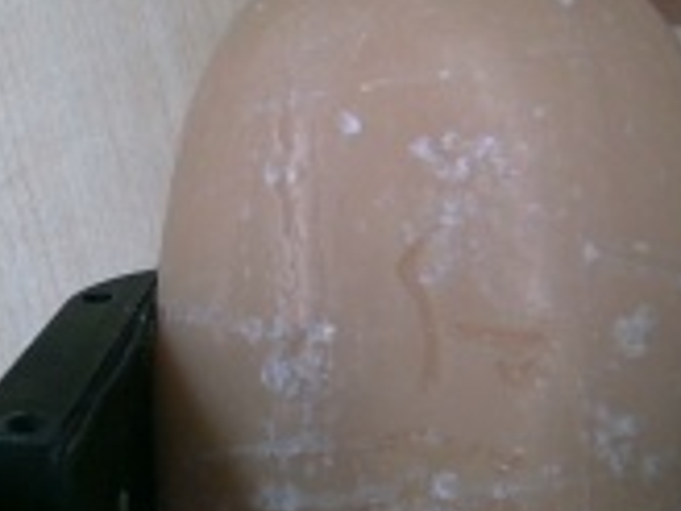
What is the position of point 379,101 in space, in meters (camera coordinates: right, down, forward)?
(0.003, -0.013, 0.074)

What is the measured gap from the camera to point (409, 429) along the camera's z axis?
0.071 metres

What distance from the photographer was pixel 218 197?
0.077 metres

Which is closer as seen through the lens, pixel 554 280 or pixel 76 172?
pixel 554 280

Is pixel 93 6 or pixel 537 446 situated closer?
pixel 537 446

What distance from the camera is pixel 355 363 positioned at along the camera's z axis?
0.072m

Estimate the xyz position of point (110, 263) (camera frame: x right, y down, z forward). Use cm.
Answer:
(-3.7, 0.1, 14.4)

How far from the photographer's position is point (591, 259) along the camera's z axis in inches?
2.88

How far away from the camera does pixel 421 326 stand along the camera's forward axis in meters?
0.072

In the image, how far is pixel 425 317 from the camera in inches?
2.82

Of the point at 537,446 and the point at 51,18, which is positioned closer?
the point at 537,446

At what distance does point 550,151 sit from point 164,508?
4.7 cm

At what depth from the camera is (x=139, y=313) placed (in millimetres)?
85

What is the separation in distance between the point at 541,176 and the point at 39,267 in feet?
0.318

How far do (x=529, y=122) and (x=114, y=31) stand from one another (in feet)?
0.302

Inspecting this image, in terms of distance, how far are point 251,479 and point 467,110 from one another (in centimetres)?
3.5

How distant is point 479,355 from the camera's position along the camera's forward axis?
0.071 metres

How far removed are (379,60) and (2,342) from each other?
0.095 meters

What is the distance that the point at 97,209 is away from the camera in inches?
5.69

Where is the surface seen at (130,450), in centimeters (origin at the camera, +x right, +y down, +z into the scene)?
(-1.8, 1.7, 7.8)
